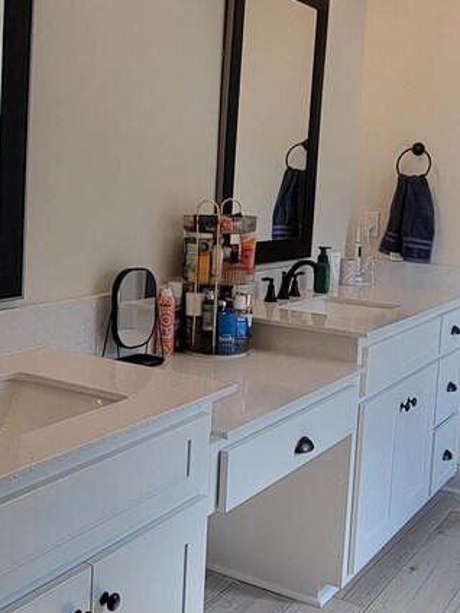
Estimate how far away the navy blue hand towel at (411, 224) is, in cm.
359.8
